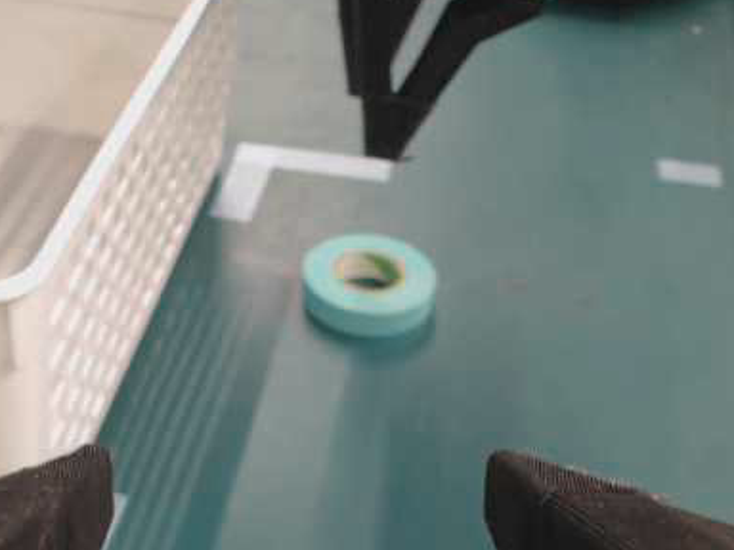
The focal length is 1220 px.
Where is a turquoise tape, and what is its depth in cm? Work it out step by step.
Position in the image: (369, 287)
Edges: (304, 286), (434, 286)
Apparent size = 434 − 304 = 130 px
Physical size ≈ 5.1 cm
Depth = focal length × physical size ÷ apparent size = 1220 × 5.1 ÷ 130 = 47.9 cm
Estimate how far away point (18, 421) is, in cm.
31.8
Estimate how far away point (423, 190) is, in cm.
55.3
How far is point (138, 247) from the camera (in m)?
0.413
